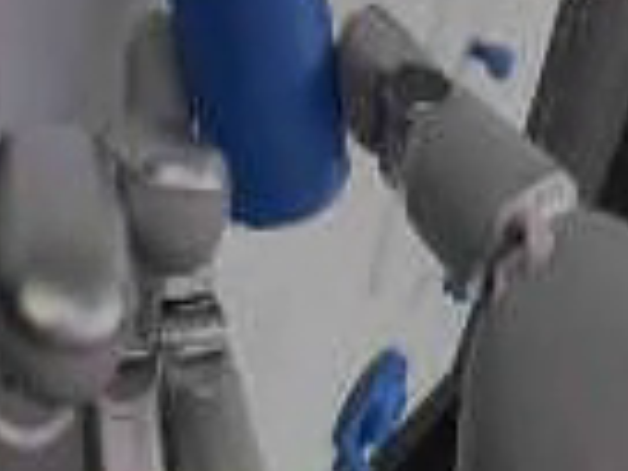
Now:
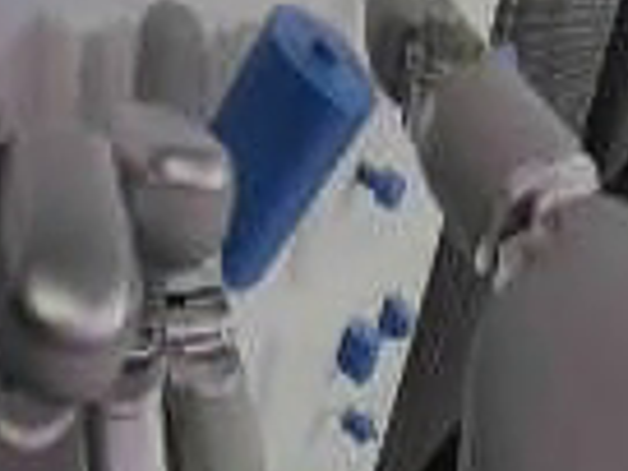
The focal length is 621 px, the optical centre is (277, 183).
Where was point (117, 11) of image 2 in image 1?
out of view
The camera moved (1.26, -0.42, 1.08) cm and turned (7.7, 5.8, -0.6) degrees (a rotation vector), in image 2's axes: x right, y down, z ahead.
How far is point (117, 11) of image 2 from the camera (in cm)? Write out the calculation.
In image 1: out of view, so can't triangulate
Depth ≈ 14.9 cm
